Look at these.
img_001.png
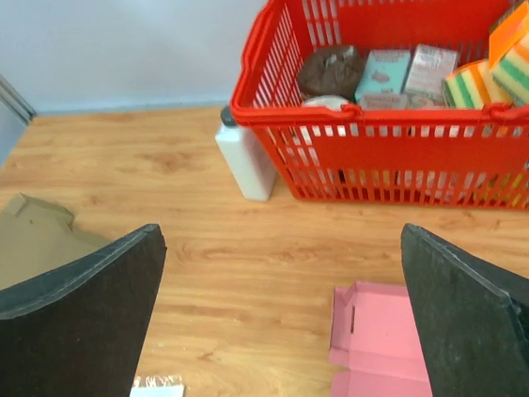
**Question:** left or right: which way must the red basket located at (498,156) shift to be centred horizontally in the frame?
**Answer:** Left.

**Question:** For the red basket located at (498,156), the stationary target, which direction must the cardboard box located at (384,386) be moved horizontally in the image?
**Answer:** Right.

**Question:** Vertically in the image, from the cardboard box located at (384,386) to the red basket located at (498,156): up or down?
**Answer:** Up.

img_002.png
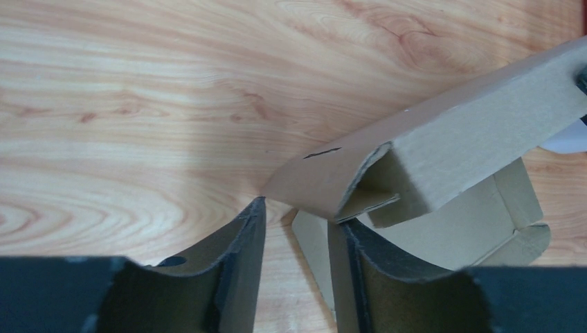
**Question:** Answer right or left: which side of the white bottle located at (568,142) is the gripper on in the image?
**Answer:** Left.

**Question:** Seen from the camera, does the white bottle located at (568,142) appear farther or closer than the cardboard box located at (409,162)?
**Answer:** Farther.

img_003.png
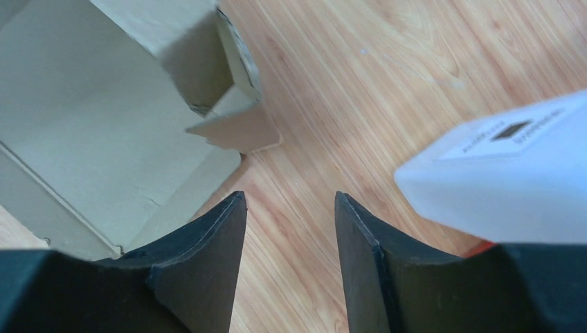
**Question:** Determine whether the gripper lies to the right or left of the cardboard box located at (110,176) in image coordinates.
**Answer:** Right.

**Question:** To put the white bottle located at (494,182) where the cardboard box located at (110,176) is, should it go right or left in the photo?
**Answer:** Left.

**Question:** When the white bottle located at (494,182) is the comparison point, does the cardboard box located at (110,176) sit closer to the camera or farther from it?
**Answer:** Farther.

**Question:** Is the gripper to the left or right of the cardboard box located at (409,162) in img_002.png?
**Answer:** Left.

